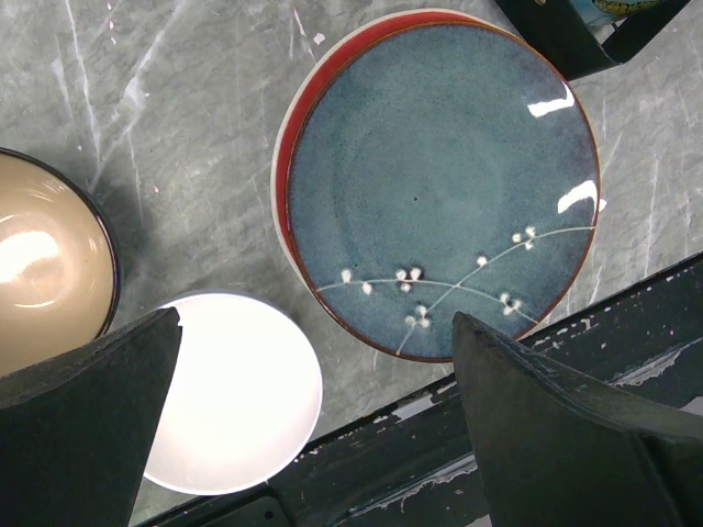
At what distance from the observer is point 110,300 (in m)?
0.236

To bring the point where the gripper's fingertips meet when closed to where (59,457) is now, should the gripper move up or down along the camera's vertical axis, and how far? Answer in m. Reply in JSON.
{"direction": "down", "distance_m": 0.017}

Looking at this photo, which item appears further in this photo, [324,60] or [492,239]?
[492,239]

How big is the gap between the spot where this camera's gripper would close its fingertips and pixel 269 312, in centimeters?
11.6

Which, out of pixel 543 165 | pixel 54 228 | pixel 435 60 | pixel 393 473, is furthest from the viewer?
pixel 393 473

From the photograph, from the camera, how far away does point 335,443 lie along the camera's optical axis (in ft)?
1.136

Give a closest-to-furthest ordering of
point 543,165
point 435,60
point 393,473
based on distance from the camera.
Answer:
1. point 435,60
2. point 543,165
3. point 393,473

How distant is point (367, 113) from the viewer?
0.293m

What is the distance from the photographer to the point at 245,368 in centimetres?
27.3

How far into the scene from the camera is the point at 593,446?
7.0 cm

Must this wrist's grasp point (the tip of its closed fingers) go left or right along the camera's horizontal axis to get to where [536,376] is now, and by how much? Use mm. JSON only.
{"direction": "right", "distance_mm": 48}

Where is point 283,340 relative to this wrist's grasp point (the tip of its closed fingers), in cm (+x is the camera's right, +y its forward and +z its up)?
(-2.6, 11.7, -2.5)

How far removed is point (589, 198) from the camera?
1.072ft

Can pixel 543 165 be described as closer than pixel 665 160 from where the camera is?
Yes

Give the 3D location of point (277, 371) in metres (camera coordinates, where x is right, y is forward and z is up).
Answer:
(-0.043, 0.271, -0.062)

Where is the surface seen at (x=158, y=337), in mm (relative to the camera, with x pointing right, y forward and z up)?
(-54, 130, -21)

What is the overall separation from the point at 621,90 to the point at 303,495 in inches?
15.11

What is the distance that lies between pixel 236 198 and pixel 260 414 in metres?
0.137

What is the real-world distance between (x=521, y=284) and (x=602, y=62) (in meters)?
0.146

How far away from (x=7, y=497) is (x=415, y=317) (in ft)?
0.874

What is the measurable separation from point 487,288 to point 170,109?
23.9 centimetres

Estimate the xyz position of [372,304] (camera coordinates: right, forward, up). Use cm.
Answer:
(1.4, 30.8, -2.7)

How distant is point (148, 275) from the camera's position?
300mm

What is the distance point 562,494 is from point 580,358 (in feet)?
1.126

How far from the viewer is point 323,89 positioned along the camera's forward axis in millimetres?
272

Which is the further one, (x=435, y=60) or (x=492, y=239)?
(x=492, y=239)

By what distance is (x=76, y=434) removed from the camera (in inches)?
3.47
